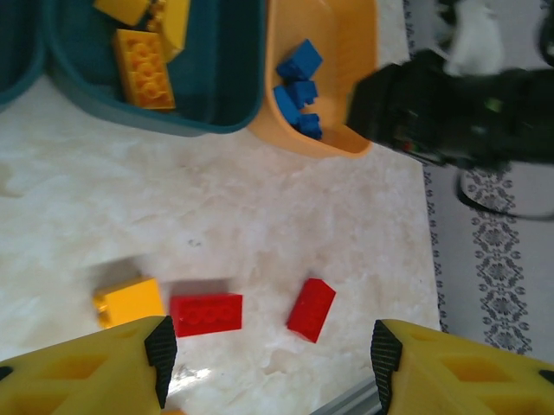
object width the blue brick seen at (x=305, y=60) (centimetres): 3.2
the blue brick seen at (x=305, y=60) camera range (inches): 14.9
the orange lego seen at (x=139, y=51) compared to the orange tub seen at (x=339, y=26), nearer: orange lego
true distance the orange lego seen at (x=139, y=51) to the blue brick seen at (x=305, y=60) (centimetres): 18.2
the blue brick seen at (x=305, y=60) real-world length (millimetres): 49
